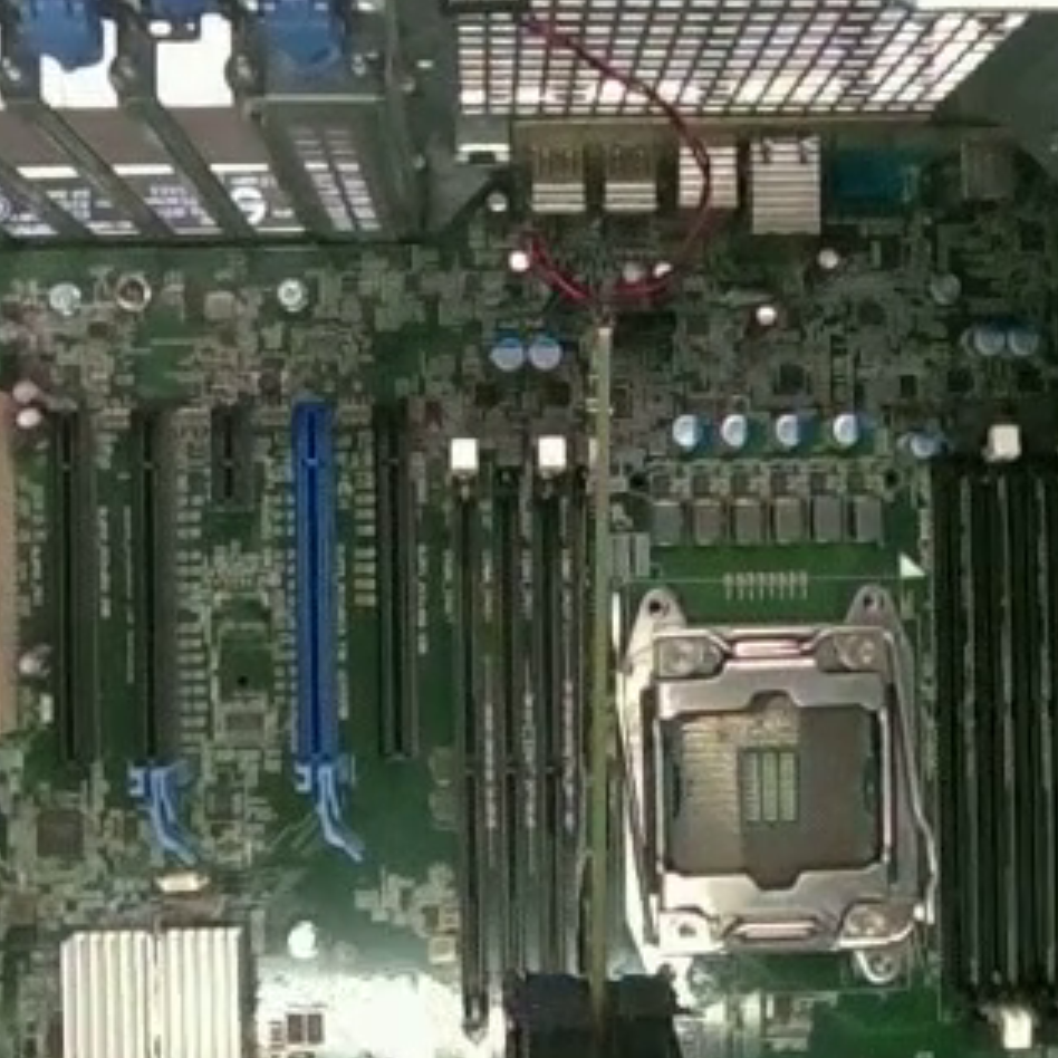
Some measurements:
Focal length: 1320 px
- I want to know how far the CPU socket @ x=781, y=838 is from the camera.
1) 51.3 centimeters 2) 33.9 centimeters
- 2
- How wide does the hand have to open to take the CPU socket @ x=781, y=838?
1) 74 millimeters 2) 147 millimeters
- 1
